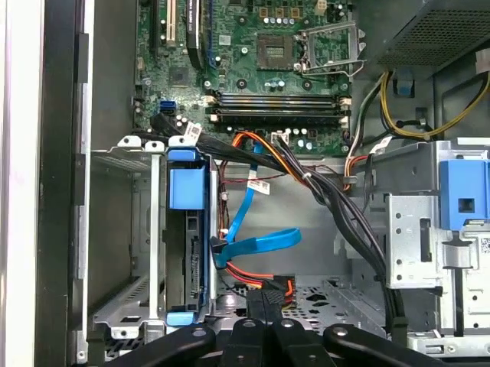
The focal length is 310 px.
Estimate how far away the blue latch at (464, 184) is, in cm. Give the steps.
Real size ≈ 4.0 cm
Opposite edges: (464, 159), (464, 222)
Size in the image = 222 − 159 = 63 px
Distance from the camera = focal length × real size / size in the image = 310 × 4.0 / 63 = 19.7 cm
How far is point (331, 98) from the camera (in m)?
0.34
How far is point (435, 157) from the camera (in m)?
0.20
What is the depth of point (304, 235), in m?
0.36
